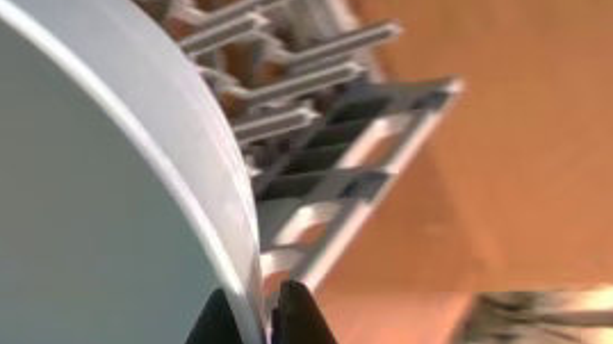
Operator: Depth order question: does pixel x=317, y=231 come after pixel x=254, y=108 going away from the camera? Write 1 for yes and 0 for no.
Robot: 0
